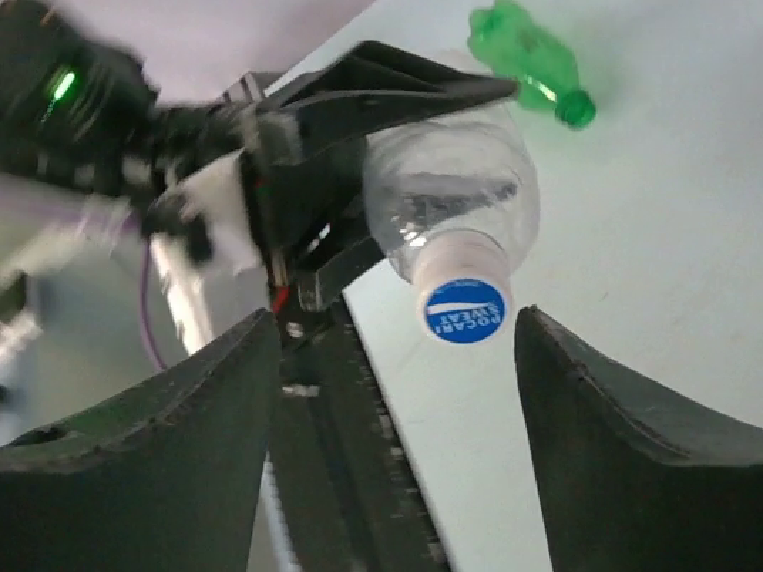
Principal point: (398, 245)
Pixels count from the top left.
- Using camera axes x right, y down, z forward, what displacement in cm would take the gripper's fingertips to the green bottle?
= (10.6, -17.8, 36.0)
